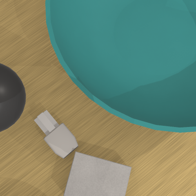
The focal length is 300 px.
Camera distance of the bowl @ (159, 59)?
Depth: 23.0 cm.
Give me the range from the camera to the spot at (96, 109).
Around 22.3 cm.
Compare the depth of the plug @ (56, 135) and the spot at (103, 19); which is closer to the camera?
The plug @ (56, 135), by the look of it.
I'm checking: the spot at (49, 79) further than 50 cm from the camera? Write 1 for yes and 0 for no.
0
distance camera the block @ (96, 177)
Estimated at 19.6 cm.
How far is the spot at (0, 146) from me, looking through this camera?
It's roughly 21.2 cm from the lens.
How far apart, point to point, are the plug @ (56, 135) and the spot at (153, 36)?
~10.8 cm
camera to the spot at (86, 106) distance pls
22.3 cm or so.
